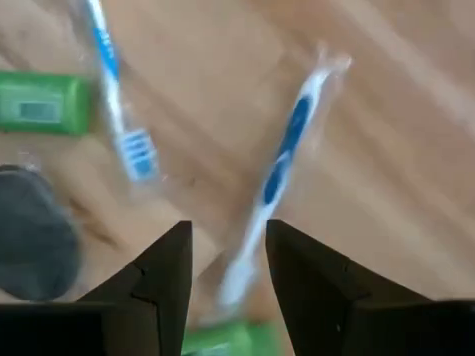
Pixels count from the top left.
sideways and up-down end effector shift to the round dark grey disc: Left by 13.0 cm, down by 5.5 cm.
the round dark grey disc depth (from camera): 21.1 cm.
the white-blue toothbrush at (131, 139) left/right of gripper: Left.
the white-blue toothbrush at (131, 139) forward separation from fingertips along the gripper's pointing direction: 11.1 cm.
